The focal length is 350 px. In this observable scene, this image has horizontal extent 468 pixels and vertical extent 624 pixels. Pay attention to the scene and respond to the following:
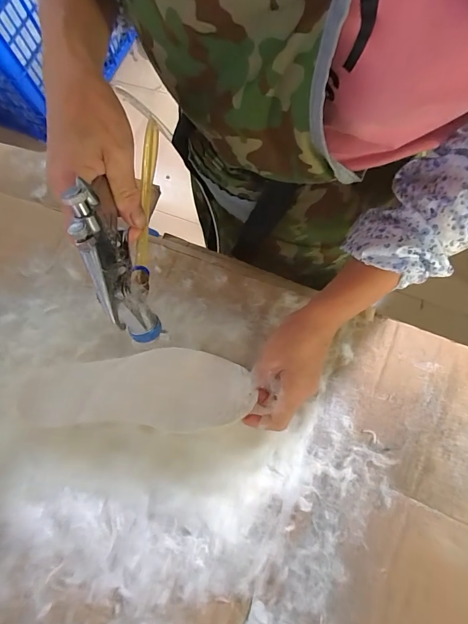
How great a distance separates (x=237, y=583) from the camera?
329 millimetres

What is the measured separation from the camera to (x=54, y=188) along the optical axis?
0.793 feet

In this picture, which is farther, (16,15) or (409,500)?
(16,15)

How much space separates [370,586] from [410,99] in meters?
0.44

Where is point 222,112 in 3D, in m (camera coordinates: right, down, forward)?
(-0.009, -0.142, 0.253)

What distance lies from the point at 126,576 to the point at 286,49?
0.43 meters

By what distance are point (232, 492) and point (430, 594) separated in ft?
0.75

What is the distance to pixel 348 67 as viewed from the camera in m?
0.18

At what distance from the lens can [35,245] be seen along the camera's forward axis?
1.490 feet

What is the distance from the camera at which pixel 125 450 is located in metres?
0.37

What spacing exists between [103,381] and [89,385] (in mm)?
16

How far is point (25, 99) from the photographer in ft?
3.88

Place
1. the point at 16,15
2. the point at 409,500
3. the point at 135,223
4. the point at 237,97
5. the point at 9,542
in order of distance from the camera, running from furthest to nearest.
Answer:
1. the point at 16,15
2. the point at 409,500
3. the point at 9,542
4. the point at 135,223
5. the point at 237,97

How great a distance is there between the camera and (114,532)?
1.165ft

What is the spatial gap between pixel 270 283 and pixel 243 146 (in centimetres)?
18.6

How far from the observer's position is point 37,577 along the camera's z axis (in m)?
0.33

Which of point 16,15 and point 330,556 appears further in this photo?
point 16,15

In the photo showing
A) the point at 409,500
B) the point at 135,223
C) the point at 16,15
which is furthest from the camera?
the point at 16,15

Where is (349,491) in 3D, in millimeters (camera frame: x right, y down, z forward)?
(128, 200, 386)

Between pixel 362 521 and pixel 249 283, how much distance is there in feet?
0.96

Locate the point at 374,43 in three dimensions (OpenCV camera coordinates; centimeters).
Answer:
(6.6, -12.5, 16.7)

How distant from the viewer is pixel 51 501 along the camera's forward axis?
36.2 centimetres

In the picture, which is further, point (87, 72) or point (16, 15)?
point (16, 15)
